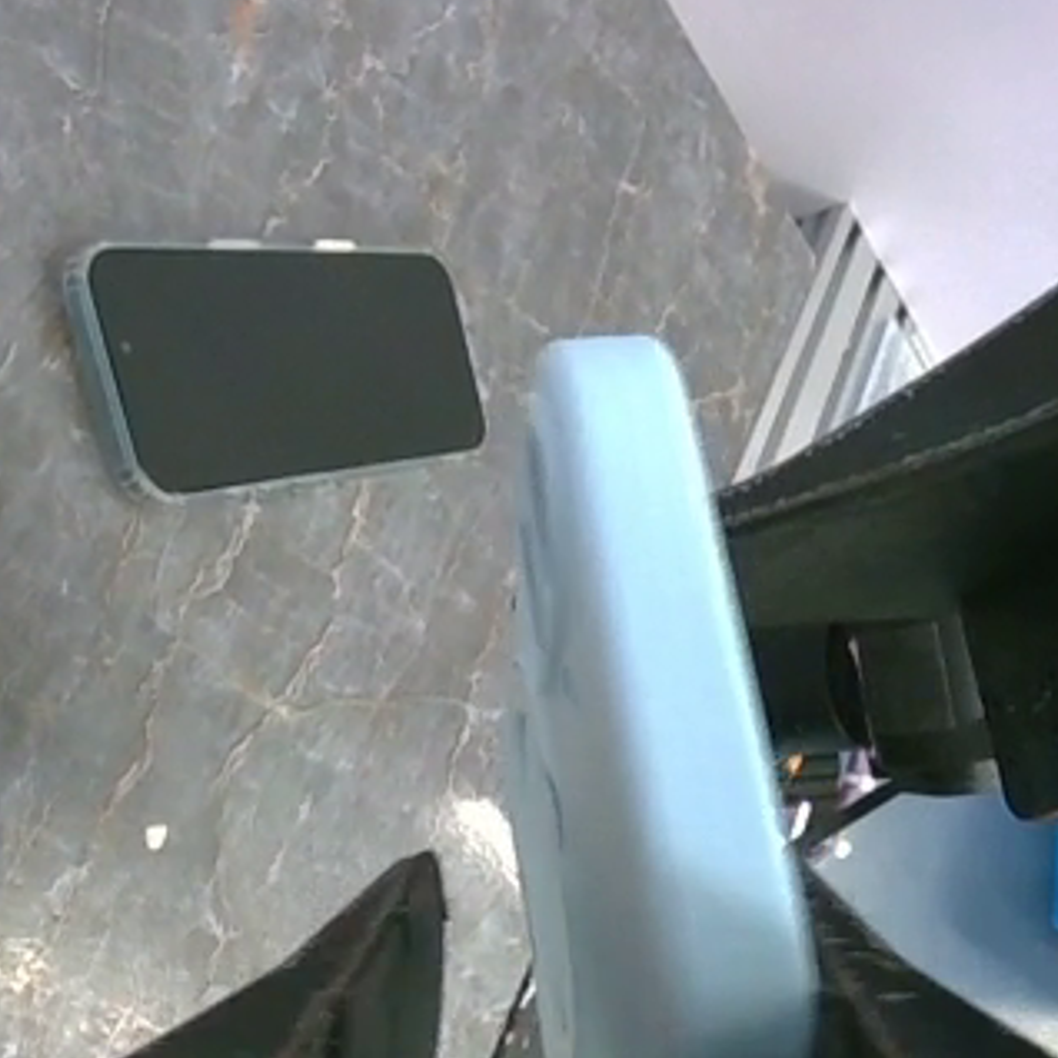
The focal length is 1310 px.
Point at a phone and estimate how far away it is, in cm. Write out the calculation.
Position in the image: (237, 364)
Endpoints: (259, 247), (291, 481)
Size in the image = sqrt((291 - 259)^2 + (481 - 247)^2) = 236 px
Actual size: about 7.2 cm
Depth = focal length * actual size / size in the image = 1310 * 7.2 / 236 = 40.0 cm
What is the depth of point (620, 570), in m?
0.112
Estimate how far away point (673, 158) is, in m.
0.593
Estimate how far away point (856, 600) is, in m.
0.205
